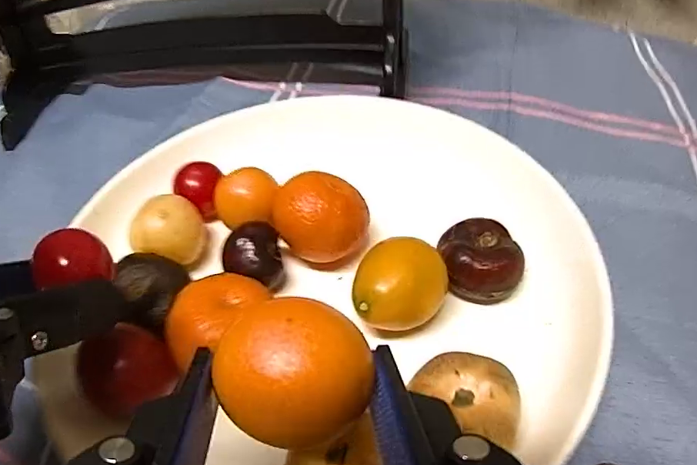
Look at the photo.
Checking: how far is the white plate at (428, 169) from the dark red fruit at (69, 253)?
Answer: The distance is about 18.4 cm.
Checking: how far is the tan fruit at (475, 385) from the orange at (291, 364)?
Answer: The distance is about 7.7 cm.
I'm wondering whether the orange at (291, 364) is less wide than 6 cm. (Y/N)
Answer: Y
